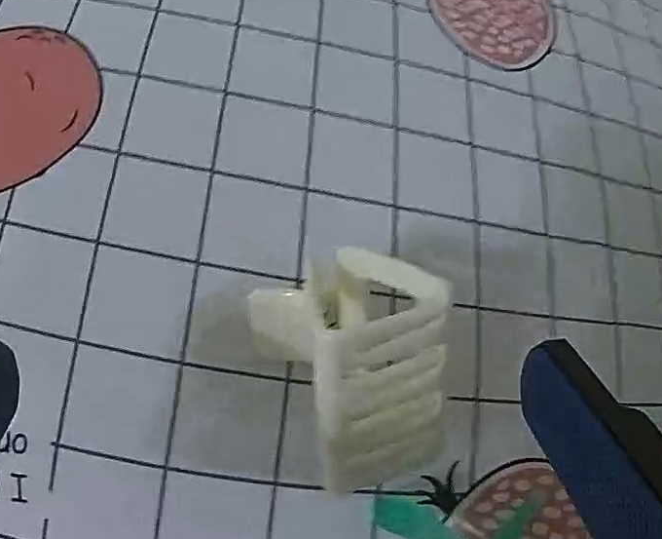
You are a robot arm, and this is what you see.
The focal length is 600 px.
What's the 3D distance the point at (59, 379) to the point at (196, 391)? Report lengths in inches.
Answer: 1.4
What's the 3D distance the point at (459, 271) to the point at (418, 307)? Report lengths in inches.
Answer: 2.8
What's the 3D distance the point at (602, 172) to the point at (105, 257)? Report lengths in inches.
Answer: 7.2
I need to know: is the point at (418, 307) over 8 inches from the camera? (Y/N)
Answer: N
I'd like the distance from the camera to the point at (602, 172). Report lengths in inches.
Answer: 8.5
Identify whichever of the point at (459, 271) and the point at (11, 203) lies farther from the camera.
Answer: point at (459, 271)
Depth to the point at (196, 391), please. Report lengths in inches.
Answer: 6.1
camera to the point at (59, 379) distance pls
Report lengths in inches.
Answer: 5.7
